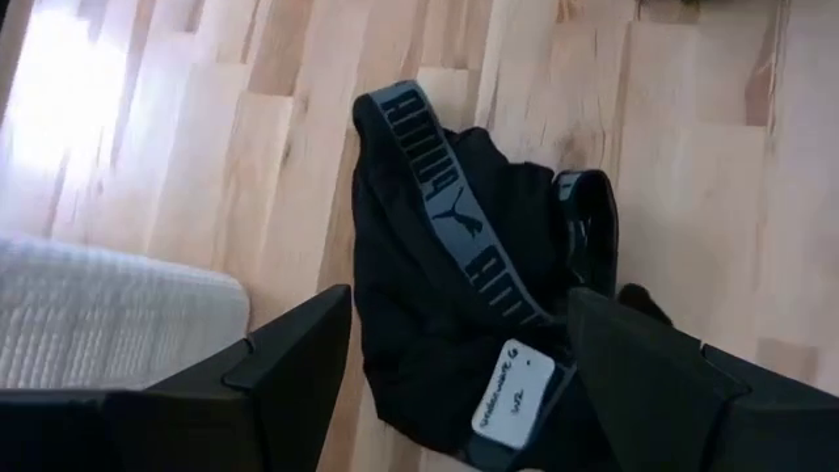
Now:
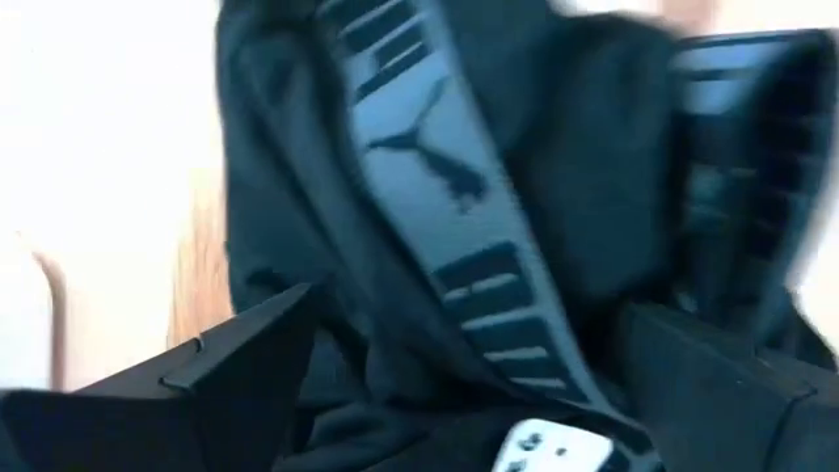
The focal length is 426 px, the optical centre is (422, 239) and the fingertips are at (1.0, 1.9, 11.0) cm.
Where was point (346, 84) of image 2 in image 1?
[422, 193]
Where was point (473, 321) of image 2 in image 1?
[483, 287]
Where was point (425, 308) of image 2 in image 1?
[461, 285]
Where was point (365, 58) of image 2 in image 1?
[430, 183]
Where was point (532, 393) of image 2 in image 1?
[511, 320]
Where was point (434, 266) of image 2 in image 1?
[465, 265]
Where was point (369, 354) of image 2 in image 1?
[429, 319]
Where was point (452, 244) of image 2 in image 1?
[471, 252]
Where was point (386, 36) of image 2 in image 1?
[438, 173]
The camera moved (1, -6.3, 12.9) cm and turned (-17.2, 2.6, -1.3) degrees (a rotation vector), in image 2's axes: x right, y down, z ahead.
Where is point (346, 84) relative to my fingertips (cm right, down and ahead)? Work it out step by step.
In image 1: (422, 193)
Lens distortion: small
Without the rotation = (422, 193) rotated by (17.2, -2.6, 1.3) degrees = (404, 55)
Shift in x = 404 - 346 = 58 px
Pixels from centre = 404 - 422 = -18 px
Depth = (focal length · move right - pixels from centre · move ahead) / shift = (426 · 1 - (-18) · 12.9) / 58 = (426 - (-232.2)) / 58 = 658.2 / 58 = 11.3 cm
Right of the camera = (x - centre x) · depth / focal length = (346 - 422) · 11.3 / 426 = -2.0 cm
Down from the camera = (y - centre y) · depth / focal length = (84 - 239) · 11.3 / 426 = -4.1 cm
Offset = (right, down, depth) - fingertips = (-2.0, -4.1, 11.3) - (1.0, 1.9, 11.0) = (-3.0, -6.0, 0.3) cm
Between the fingers? no
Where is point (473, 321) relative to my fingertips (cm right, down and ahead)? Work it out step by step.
In image 1: (483, 287)
Lens distortion: small
Without the rotation = (483, 287) rotated by (17.2, -2.6, 1.3) degrees = (464, 159)
Shift in y = 159 - 321 = -162 px
Pixels from centre = 159 - 239 = -80 px
Depth = (focal length · move down - pixels from centre · move ahead) / shift = (426 · (-6.3) - (-80) · 12.9) / (-162) = (-2683.8 - (-1032)) / (-162) = -1651.8 / (-162) = 10.2 cm
Right of the camera = (x - centre x) · depth / focal length = (473 - 422) · 10.2 / 426 = 1.2 cm
Down from the camera = (y - centre y) · depth / focal length = (321 - 239) · 10.2 / 426 = 2.0 cm
Offset = (right, down, depth) - fingertips = (1.2, 2.0, 10.2) - (1.0, 1.9, 11.0) = (0.2, 0.1, -0.8) cm
Between the fingers? yes
